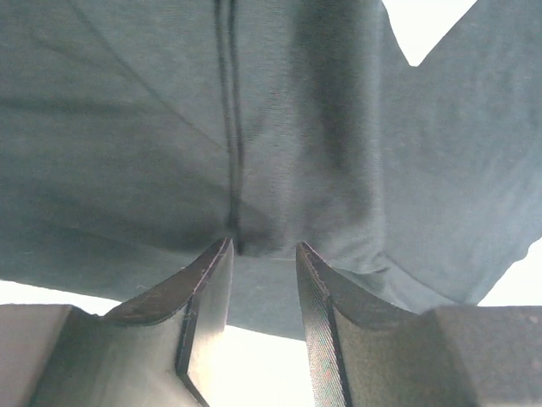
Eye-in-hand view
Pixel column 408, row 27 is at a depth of 6.3 inches.
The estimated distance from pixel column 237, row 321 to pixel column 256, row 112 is 5.2 inches.
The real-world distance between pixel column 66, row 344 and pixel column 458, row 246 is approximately 14.5 inches.
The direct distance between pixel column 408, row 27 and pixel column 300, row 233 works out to 4.4 inches.
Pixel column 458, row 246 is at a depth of 13.3 inches.
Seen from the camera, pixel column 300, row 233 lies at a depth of 6.7 inches.
